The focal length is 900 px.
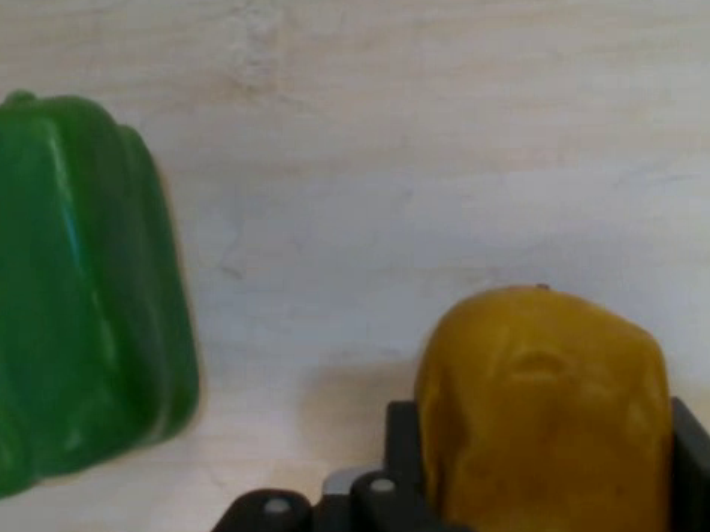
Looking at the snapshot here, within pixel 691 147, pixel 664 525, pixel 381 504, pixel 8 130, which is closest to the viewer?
pixel 381 504

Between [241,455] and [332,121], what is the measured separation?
0.308 ft

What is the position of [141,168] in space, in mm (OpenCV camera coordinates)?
(-53, -24, 227)

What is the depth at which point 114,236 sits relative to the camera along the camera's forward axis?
0.662 feet

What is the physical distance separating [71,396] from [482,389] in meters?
0.088

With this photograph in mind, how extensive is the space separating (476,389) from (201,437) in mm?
100

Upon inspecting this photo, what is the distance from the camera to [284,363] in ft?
0.801

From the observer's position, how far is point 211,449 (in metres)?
0.247

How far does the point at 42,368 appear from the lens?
19.4cm

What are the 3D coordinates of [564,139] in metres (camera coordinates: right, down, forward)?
(0.054, -0.033, 0.235)

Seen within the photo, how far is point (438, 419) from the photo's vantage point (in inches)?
7.18

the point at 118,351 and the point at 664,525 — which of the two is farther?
the point at 118,351

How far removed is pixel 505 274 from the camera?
0.235 m

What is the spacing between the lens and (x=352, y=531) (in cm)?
13.7

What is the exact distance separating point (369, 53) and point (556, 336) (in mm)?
104

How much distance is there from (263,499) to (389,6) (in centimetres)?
15.2

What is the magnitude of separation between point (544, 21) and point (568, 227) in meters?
0.054

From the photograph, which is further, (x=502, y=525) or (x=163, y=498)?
(x=163, y=498)

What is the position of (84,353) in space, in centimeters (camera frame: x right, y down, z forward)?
(-5.7, 1.9, 19.3)

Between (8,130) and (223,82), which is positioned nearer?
(8,130)

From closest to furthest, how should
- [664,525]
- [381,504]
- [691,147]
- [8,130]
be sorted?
[381,504] < [664,525] < [8,130] < [691,147]

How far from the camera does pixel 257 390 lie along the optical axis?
245 millimetres

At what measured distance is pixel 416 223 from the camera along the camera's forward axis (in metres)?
0.240
